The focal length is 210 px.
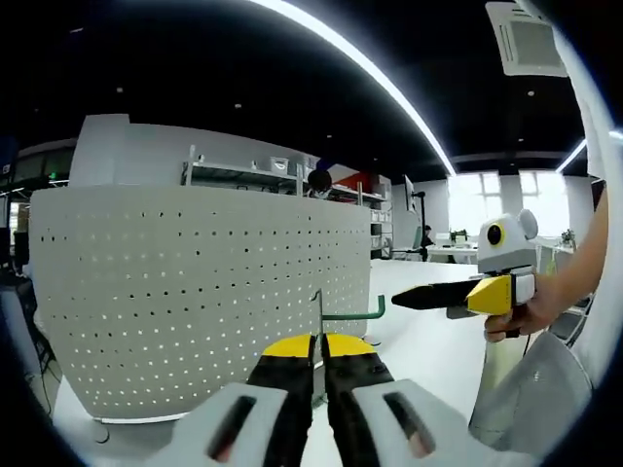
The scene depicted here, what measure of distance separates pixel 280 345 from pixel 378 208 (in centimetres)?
498.3

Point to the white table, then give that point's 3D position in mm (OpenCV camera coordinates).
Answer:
[429, 341], at (325, 290, 463)

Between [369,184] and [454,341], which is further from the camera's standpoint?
[369,184]

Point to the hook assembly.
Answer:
[339,317]

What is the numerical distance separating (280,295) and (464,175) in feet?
20.24

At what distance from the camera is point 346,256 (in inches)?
18.35

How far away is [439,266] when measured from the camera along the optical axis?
1574 mm

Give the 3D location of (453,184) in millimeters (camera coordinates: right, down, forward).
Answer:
(3856, -1503, 4653)

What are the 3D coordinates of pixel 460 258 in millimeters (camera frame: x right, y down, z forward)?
(2828, 387, 3242)

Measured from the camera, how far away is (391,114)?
2.65 m

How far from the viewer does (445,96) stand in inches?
79.85

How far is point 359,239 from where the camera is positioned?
1.651ft

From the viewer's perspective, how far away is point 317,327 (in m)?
0.41

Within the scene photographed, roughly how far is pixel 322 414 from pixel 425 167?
582.0 centimetres

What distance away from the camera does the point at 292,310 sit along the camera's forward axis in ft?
1.18

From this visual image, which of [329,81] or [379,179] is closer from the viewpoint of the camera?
[329,81]

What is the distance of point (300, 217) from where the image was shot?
0.37 m

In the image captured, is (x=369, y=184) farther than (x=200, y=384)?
Yes

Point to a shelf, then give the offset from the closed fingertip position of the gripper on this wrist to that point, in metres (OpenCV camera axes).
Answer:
[253,174], offset (-0.777, -0.862, 2.335)

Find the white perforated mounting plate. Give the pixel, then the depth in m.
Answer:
(196, 292), 0.243 m

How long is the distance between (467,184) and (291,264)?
604.1 centimetres
